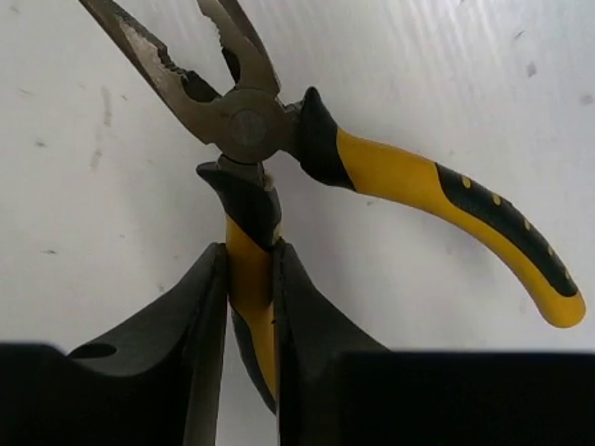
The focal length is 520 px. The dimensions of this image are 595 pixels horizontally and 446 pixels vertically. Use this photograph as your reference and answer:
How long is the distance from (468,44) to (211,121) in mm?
104

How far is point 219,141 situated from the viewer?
12.2cm

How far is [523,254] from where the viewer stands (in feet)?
0.44

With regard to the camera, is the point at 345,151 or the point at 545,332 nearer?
the point at 345,151

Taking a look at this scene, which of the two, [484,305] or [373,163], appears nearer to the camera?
[373,163]

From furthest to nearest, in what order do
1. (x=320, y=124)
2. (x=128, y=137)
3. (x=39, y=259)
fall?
(x=39, y=259), (x=128, y=137), (x=320, y=124)

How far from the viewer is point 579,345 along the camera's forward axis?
21.5cm

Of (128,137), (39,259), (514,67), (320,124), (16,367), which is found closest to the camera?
(16,367)

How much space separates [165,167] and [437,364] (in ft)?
0.62

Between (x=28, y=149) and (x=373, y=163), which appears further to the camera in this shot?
(x=28, y=149)

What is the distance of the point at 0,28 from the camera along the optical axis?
0.646 feet

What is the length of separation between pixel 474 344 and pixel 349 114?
10.9 centimetres

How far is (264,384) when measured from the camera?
0.15m

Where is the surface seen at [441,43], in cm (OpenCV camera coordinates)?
(5.0, -6.2, 17.8)

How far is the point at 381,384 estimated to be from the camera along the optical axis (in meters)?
0.03

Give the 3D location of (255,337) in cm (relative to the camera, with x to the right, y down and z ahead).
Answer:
(-1.1, 3.0, 14.0)

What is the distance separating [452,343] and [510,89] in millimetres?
105

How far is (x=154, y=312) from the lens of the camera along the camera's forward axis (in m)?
0.09

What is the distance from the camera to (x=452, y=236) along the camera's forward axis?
0.20m

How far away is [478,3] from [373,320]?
128mm

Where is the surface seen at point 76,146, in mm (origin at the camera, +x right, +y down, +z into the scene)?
(-93, -32, 212)

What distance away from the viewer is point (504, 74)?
17.9cm

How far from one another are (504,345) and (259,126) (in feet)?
0.51
